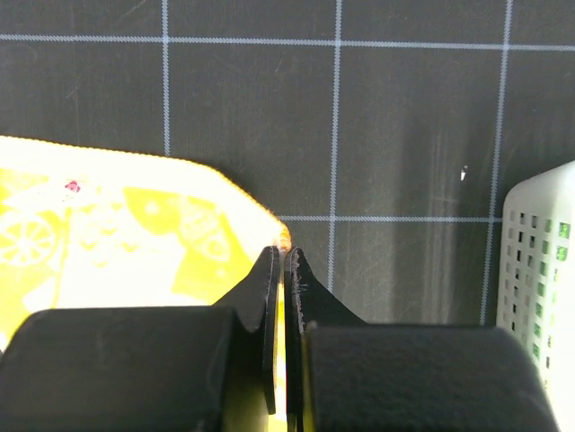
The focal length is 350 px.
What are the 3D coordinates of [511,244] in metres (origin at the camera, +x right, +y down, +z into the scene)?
(0.131, 0.017, 0.205)

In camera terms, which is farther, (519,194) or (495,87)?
(495,87)

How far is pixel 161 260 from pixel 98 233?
0.042 meters

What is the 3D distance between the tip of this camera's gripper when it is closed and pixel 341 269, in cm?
9.0

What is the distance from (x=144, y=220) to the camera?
0.715ft

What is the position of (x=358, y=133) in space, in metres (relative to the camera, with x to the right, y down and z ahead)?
(0.044, -0.051, 0.219)

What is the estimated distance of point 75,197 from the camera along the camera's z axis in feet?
0.708

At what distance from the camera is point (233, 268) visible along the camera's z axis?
0.727ft

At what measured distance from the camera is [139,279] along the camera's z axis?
8.74 inches

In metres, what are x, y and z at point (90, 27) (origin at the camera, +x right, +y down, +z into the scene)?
(-0.119, -0.113, 0.209)

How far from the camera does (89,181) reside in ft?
0.705

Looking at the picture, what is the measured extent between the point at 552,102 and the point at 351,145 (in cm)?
13.0

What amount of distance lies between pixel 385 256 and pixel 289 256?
11.6 centimetres

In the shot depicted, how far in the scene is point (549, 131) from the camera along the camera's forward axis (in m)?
0.222

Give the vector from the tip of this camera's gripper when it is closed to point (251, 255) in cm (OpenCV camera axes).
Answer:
(-2.0, 0.6, 6.7)

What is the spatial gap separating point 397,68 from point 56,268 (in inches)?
9.71

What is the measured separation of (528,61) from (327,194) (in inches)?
5.89

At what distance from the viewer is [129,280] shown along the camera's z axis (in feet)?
0.728

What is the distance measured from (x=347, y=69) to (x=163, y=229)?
5.91 inches

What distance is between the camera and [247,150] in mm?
219

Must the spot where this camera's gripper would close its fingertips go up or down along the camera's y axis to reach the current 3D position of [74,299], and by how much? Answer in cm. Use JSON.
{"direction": "down", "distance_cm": 3.5}

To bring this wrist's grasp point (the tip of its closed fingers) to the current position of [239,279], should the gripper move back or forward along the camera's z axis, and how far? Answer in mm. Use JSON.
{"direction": "forward", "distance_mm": 74}

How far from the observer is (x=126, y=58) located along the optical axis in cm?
21.1

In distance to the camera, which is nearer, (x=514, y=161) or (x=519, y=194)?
(x=519, y=194)

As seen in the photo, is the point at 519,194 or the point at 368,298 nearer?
the point at 519,194
